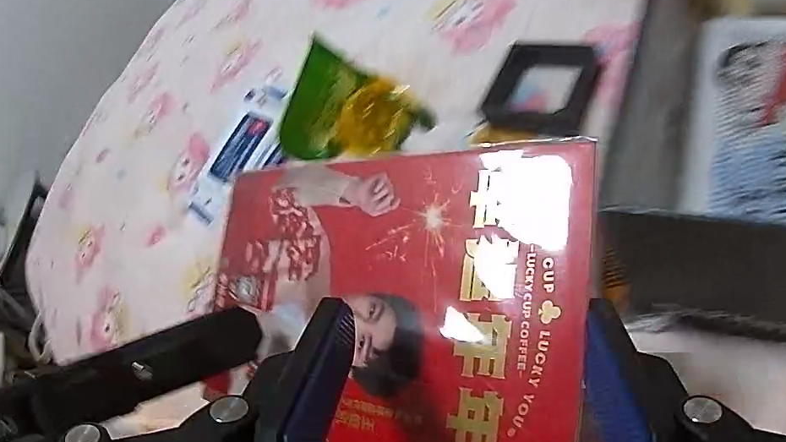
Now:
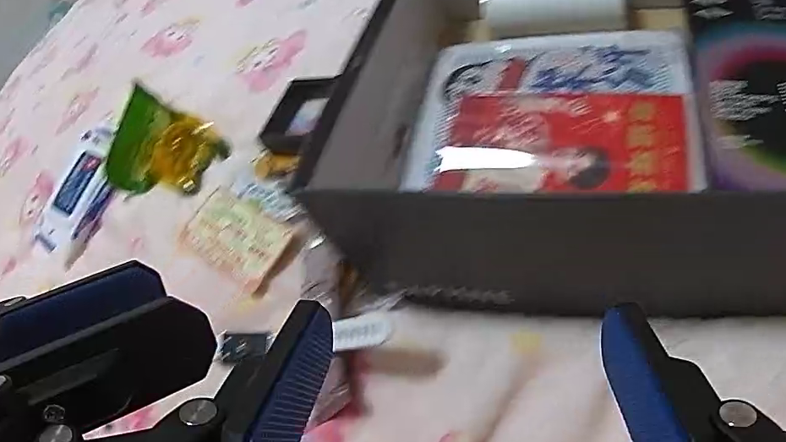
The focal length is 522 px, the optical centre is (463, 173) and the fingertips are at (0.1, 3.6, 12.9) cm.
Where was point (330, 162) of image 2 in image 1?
[627, 162]
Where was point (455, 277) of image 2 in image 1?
[750, 305]
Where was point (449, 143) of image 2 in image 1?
[734, 139]
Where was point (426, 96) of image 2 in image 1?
[696, 78]
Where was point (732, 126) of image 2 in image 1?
out of view
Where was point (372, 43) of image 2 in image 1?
[650, 13]
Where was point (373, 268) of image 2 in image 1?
[648, 286]
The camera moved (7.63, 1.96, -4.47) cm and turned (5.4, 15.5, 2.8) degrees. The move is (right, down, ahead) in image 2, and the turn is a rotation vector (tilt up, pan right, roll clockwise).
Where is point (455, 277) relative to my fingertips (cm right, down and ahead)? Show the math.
Match in image 1: (750, 305)
Lens distortion: too large to triangulate
Depth by eye: about 25.4 cm
Right of the camera = (x - centre x) * depth / focal length = (455 - 463) * 25.4 / 522 = -0.4 cm
Down from the camera = (y - centre y) * depth / focal length = (277 - 173) * 25.4 / 522 = 5.1 cm
From the fingertips = (right, down, depth) - fingertips = (-0.4, 5.1, 25.4) - (0.1, 3.6, 12.9) = (-0.5, 1.5, 12.5) cm
Between the fingers? no
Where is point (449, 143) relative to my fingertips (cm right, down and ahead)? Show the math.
Match in image 1: (734, 139)
Lens distortion: too large to triangulate
Depth by eye: about 30.9 cm
Right of the camera = (x - centre x) * depth / focal length = (449 - 463) * 30.9 / 522 = -0.8 cm
Down from the camera = (y - centre y) * depth / focal length = (143 - 173) * 30.9 / 522 = -1.8 cm
From the fingertips = (right, down, depth) - fingertips = (-0.8, -1.8, 30.9) - (0.1, 3.6, 12.9) = (-0.9, -5.4, 18.0) cm
Between the fingers? no
